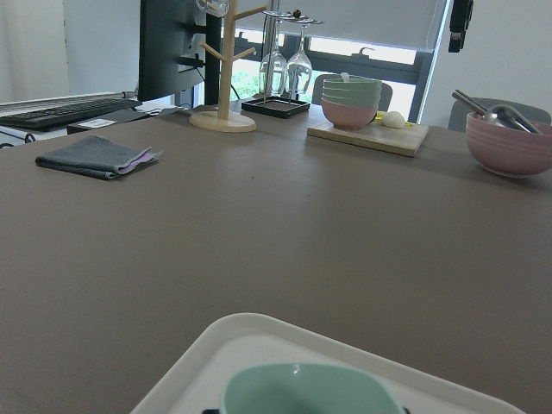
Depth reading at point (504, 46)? 1998 mm
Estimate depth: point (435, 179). 700 mm
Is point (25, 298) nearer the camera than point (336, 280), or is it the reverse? point (25, 298)
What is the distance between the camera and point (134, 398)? 233 mm
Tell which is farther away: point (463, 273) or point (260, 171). point (260, 171)
